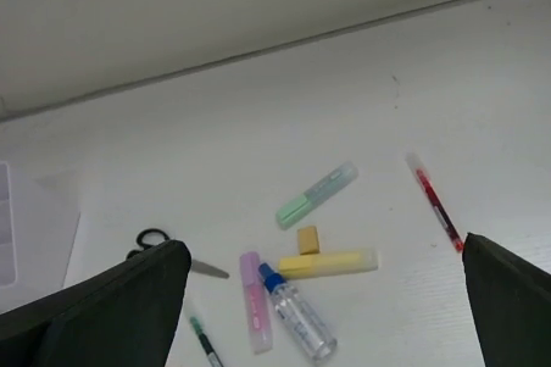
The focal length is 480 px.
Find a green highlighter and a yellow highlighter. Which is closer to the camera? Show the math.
Green highlighter: pixel (343, 176), depth: about 60.9 cm
Yellow highlighter: pixel (359, 261), depth: about 54.0 cm
Comparison: 54.0 < 60.9
Closer: yellow highlighter
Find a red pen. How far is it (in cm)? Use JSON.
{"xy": [413, 161], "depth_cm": 59.8}
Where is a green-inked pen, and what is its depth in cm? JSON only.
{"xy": [190, 313], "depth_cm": 57.6}
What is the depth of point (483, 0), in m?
0.710
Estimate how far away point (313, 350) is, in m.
0.487
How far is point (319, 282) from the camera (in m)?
0.550
